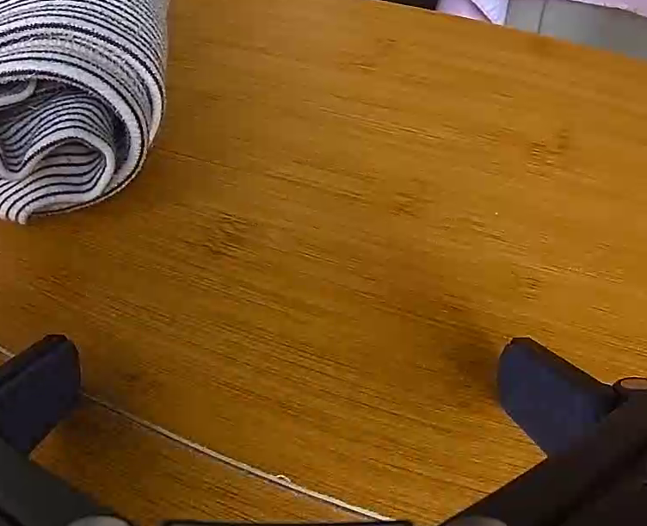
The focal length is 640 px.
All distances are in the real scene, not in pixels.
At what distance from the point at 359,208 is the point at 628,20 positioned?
104.9 centimetres

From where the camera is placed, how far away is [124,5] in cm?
18.2

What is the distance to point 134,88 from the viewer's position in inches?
6.78

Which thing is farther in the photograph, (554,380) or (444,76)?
(444,76)

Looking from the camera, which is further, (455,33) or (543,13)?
(543,13)

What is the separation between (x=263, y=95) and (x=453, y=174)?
8.5cm

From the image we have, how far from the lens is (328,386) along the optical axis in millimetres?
155

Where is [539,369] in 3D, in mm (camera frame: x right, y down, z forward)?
(41, 21, 116)

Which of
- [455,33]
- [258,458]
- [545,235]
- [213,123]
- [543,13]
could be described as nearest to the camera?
[258,458]

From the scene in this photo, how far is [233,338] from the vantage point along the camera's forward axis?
0.539ft

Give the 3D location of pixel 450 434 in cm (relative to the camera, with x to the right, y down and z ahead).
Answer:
(3.0, 4.1, 14.7)

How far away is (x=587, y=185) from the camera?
0.715ft

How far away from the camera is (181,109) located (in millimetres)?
241

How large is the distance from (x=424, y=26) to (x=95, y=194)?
7.77 inches

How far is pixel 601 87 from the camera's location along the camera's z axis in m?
0.27

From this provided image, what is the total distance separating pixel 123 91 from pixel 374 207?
0.282 feet

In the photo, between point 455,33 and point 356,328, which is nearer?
point 356,328

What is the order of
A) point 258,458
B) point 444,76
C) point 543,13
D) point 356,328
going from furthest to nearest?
point 543,13, point 444,76, point 356,328, point 258,458

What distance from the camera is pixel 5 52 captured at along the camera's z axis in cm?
15.8

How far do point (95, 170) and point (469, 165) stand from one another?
12.7 cm

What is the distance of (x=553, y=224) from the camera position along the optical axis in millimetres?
202

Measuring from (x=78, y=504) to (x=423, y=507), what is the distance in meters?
0.09

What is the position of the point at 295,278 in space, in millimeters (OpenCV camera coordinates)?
(-8, 4, 181)
